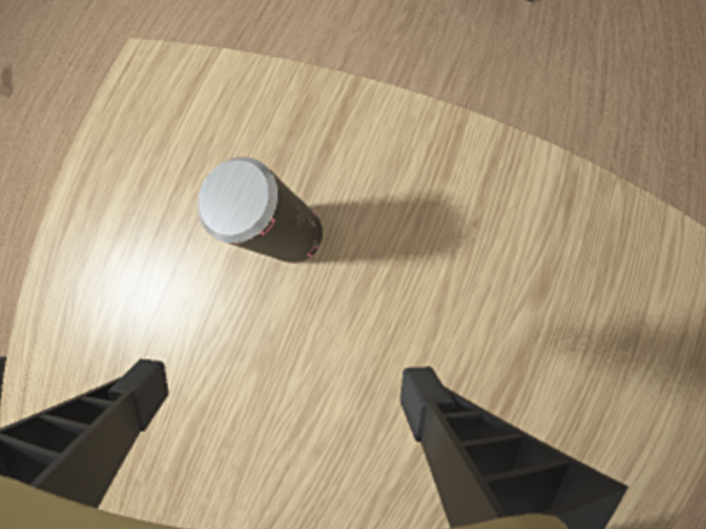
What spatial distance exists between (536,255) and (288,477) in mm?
306

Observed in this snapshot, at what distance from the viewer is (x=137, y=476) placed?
33.8cm

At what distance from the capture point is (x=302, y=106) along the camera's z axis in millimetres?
350

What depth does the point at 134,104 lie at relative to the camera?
0.38 metres

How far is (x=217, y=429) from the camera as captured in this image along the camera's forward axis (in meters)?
0.33

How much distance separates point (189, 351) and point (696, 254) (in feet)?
1.76

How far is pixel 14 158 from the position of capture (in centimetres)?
148.3

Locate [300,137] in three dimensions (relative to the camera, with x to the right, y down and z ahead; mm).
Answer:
(-49, -122, 347)

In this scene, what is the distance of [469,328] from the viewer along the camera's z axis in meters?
0.31

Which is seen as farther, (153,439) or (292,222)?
(153,439)

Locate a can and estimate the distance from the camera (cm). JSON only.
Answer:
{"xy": [257, 212], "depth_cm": 20.4}

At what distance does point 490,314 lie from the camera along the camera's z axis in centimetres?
31.0

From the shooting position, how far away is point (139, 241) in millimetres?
362

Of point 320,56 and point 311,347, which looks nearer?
point 311,347

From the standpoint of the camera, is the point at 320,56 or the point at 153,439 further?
the point at 320,56

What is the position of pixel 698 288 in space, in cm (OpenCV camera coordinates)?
(36.4, 3.1, 28.0)

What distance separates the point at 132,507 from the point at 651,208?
26.10 inches

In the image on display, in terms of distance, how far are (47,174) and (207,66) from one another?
173.2 cm
